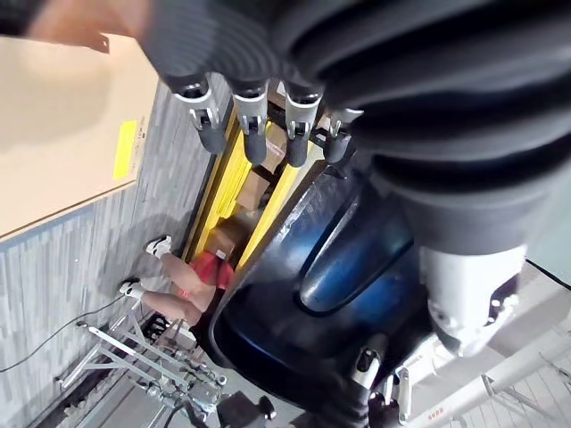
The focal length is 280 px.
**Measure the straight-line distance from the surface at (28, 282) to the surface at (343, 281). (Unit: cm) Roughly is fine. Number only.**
144

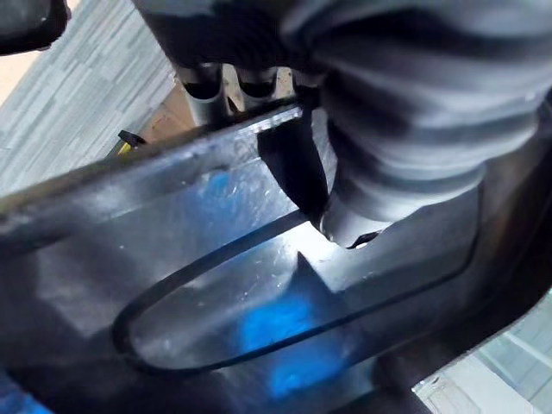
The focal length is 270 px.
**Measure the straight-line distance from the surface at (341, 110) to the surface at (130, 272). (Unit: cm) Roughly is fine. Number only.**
11

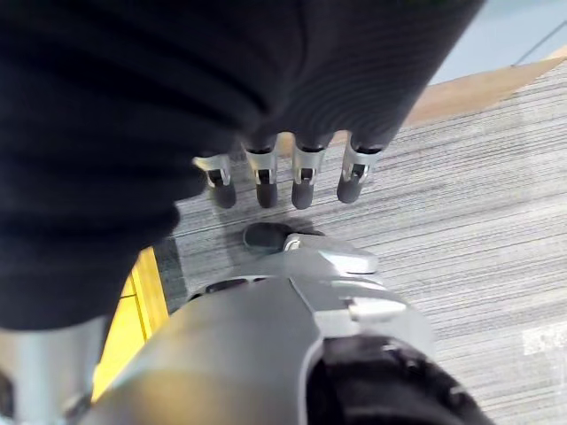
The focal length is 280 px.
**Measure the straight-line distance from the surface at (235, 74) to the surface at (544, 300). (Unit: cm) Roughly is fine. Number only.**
79

